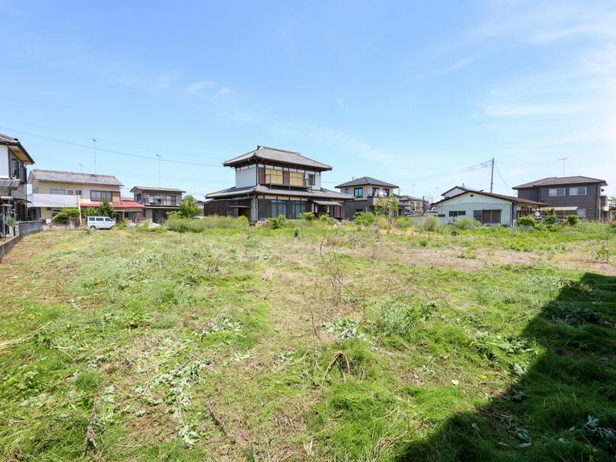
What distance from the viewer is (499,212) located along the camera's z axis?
2702 cm

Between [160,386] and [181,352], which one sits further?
[181,352]

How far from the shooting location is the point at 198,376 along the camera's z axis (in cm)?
286

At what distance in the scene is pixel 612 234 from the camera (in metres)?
13.8

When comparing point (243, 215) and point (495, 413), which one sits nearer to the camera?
point (495, 413)

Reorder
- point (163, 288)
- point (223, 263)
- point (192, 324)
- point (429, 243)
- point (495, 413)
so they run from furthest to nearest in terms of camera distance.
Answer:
point (429, 243) > point (223, 263) > point (163, 288) > point (192, 324) > point (495, 413)

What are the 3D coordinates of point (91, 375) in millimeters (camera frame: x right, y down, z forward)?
(-1976, 1317, 2727)

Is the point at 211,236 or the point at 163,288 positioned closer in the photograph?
the point at 163,288

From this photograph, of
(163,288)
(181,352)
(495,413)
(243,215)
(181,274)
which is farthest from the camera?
(243,215)

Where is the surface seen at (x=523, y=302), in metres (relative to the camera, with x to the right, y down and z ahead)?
(3.51, 1.16, 4.99)

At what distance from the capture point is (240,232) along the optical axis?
16.8 m

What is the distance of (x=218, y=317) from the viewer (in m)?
4.14

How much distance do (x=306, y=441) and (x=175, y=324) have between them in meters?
2.57

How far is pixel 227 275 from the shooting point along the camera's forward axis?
20.9 feet

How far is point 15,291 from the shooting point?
539 cm

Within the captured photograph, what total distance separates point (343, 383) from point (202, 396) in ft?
4.07

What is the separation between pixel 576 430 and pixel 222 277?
5.53m

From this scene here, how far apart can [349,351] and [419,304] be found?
2008 millimetres

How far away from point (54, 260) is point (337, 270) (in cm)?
753

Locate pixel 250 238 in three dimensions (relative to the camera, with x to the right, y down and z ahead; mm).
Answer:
(-2579, 358, 13542)

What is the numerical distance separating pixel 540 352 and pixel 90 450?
4.23m

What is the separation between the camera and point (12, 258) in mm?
8834

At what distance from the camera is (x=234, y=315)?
4.14m
